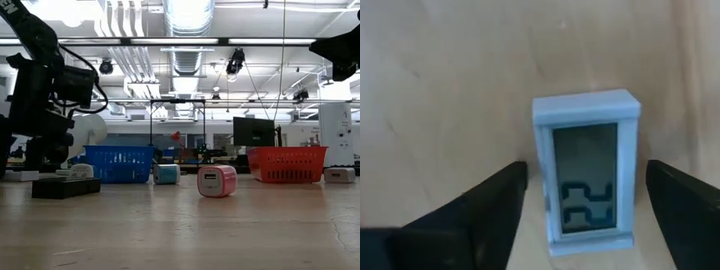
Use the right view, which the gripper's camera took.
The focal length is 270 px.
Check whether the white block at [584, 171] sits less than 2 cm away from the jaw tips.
yes
